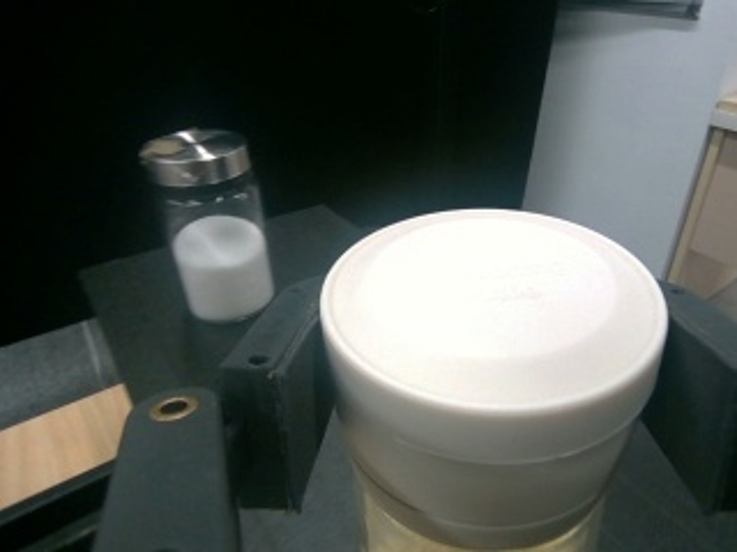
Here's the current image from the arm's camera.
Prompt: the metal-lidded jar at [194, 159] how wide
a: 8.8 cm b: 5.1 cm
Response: b

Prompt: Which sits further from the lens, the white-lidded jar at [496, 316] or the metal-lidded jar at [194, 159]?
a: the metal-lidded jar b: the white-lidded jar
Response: a

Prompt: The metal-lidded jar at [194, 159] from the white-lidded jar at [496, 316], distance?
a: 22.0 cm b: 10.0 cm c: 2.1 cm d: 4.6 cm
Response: a

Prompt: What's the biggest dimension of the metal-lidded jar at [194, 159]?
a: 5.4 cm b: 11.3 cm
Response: b

